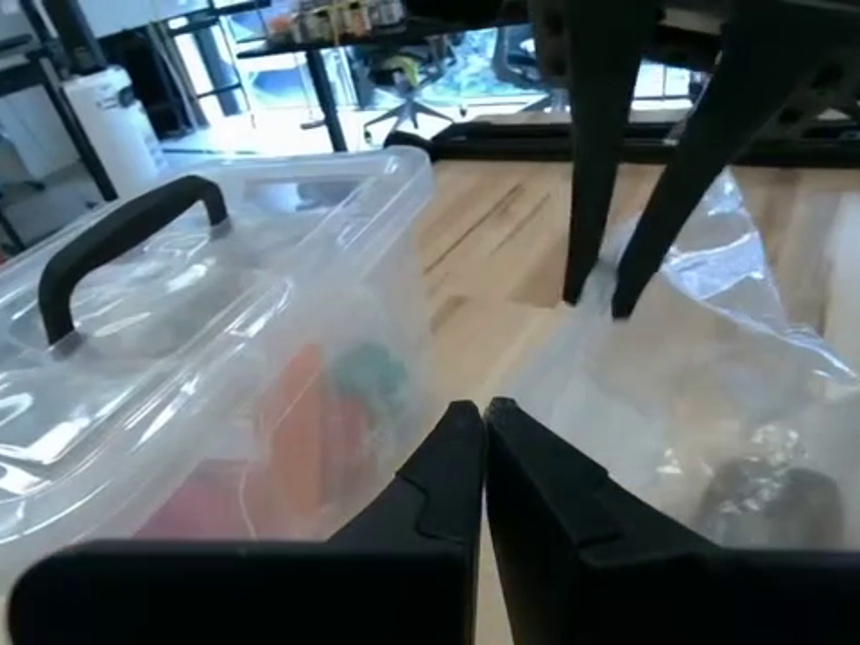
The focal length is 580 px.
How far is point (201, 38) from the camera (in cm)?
479.9
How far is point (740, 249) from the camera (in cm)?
44.5
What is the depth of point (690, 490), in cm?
29.2
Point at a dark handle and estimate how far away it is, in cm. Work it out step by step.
Pixel: (128, 242)
Edge pixels: (40, 308), (215, 184)
Span in pixels = √((215 − 40)² + (308 − 184)²) = 214 px
Real span ≈ 9.6 cm
Distance = focal length × real span ÷ span in pixels = 580 × 9.6 ÷ 214 = 26.0 cm
